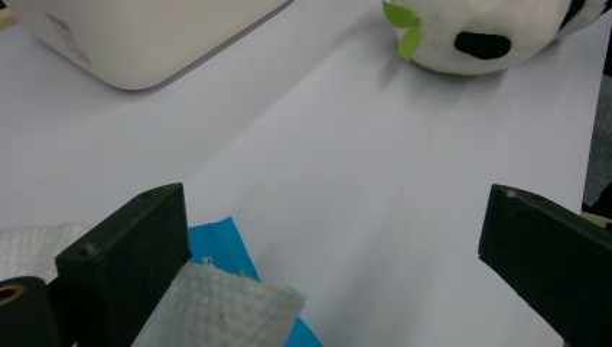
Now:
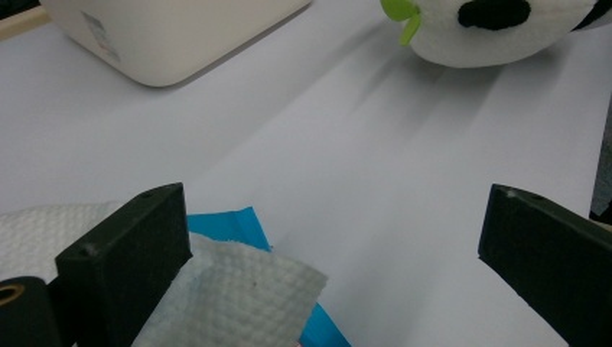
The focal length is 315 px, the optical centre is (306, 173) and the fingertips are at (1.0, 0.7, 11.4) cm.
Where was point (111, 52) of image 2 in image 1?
[81, 55]
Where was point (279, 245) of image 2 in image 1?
[262, 254]
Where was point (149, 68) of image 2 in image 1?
[122, 72]
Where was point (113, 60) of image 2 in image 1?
[84, 63]
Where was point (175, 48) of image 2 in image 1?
[149, 49]
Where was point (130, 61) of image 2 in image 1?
[101, 64]
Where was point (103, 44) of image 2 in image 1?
[72, 46]
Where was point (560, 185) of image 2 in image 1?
[554, 181]
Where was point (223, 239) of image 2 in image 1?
[197, 256]
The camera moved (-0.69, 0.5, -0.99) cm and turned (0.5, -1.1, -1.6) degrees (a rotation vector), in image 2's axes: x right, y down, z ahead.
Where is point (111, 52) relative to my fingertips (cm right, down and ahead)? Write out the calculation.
In image 1: (81, 55)
Lens distortion: small
Without the rotation = (81, 55) rotated by (-0.5, 1.1, 1.6) degrees = (94, 54)
Shift in x = 94 - 111 = -17 px
Pixels from centre = 94 - 306 = -212 px
Depth = (focal length × move right - pixels from centre × move ahead) / shift = (315 × (-0.69) - (-212) × (-0.99)) / (-17) = (-217.35 - 209.88) / (-17) = -427.23 / (-17) = 25.1 cm
Right of the camera ≈ -15.7 cm
Down from the camera ≈ -9.7 cm
Offset = (right, down, depth) - fingertips = (-15.7, -9.7, 25.1) - (1.0, 0.7, 11.4) = (-16.7, -10.4, 13.7) cm
If I closed now, would that point be between the fingertips? no
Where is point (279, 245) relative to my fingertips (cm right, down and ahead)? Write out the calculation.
In image 1: (262, 254)
Lens distortion: small
Without the rotation = (262, 254) rotated by (-0.5, 1.1, 1.6) degrees = (266, 256)
Shift in x = 266 - 279 = -13 px
Pixels from centre = 266 - 306 = -40 px
Depth = (focal length × move right - pixels from centre × move ahead) / shift = (315 × (-0.69) - (-40) × (-0.99)) / (-13) = (-217.35 - 39.6) / (-13) = -256.95 / (-13) = 19.8 cm
Right of the camera = (x - centre x) × depth / focal length = (279 - 306) × 19.8 / 315 = -1.7 cm
Down from the camera = (y - centre y) × depth / focal length = (245 - 173) × 19.8 / 315 = 4.5 cm
Offset = (right, down, depth) - fingertips = (-1.7, 4.5, 19.8) - (1.0, 0.7, 11.4) = (-2.7, 3.8, 8.4) cm
If I closed now, would that point be between the fingertips? no
